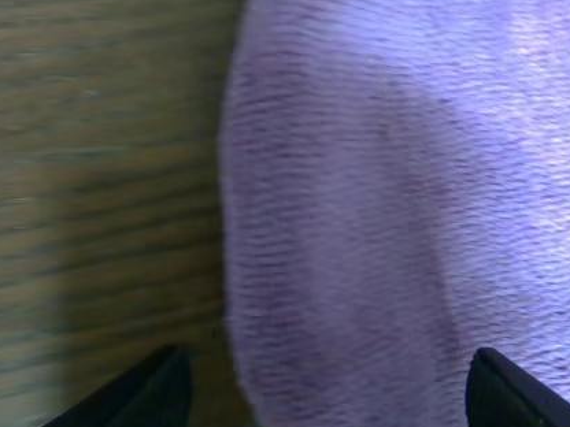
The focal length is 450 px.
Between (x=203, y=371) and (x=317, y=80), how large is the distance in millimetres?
70

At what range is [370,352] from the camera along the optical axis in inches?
3.72

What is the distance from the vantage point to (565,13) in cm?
11.2

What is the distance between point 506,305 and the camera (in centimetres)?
10.1

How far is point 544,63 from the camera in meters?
0.110

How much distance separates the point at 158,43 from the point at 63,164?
0.115ft

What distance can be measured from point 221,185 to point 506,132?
7.1cm

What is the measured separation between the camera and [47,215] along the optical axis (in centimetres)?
10.0

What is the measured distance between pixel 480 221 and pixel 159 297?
3.00 inches

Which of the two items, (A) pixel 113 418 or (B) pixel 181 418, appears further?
(B) pixel 181 418

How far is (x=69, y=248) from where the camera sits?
10.0cm

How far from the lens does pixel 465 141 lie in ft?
0.343

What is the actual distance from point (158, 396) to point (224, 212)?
0.041 metres

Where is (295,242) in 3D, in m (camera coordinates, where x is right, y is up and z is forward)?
(0.002, -0.006, 0.095)

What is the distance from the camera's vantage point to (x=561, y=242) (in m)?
0.105

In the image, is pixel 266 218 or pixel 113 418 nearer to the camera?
pixel 113 418

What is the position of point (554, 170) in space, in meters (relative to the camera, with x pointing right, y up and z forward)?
(0.068, 0.011, 0.107)

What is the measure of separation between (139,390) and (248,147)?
2.02 inches

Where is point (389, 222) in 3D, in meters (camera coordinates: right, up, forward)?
(0.024, -0.002, 0.100)

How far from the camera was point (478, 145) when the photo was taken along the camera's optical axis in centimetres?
10.5
